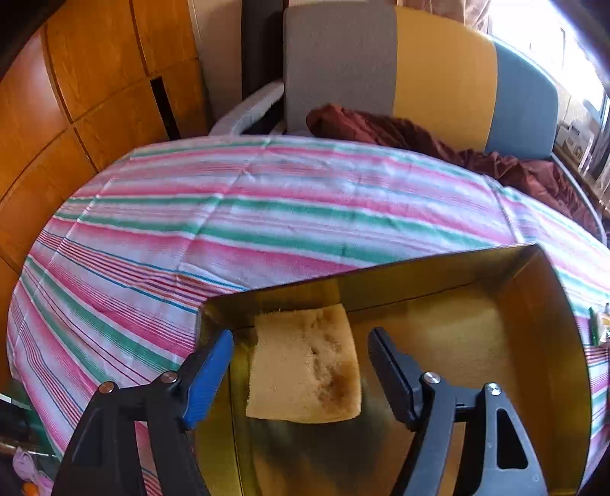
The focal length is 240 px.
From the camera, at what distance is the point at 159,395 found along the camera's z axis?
6.1cm

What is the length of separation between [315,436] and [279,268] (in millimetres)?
132

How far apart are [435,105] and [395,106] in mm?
141

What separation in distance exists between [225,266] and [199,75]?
1176 millimetres

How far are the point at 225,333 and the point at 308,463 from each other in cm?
10.2

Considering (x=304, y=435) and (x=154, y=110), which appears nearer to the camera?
(x=304, y=435)

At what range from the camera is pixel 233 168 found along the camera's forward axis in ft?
0.943

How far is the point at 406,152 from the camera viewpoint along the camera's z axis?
0.288 metres

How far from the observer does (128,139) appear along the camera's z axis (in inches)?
22.40

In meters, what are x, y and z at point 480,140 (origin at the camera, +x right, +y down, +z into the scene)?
(0.648, -0.448, 0.559)

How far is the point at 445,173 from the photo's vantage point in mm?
259

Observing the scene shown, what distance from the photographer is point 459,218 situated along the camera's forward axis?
211mm

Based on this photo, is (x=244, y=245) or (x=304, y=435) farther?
(x=244, y=245)

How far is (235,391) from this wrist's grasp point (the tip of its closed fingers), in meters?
0.067

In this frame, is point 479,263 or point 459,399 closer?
point 459,399

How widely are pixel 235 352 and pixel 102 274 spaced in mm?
207

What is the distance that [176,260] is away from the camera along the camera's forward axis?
8.22 inches

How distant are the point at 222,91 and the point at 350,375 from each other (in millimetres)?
1286

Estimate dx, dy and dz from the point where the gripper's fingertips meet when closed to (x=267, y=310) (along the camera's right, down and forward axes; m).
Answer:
(-0.020, -0.008, 0.009)

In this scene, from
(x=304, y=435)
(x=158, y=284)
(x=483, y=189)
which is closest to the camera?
(x=304, y=435)

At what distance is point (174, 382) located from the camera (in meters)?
0.069

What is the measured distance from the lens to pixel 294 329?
0.132 m

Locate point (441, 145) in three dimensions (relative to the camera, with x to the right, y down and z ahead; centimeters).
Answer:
(25.4, -21.7, 32.2)

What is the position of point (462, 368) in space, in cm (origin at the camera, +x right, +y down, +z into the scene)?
(12.0, 7.6, 13.1)

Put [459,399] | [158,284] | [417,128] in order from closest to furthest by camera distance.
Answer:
[459,399] < [158,284] < [417,128]

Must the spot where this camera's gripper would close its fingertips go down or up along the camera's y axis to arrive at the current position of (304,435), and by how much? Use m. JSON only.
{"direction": "down", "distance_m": 0.073}

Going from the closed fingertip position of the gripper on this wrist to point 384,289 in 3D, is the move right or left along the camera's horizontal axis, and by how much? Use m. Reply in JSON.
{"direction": "right", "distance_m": 0.056}
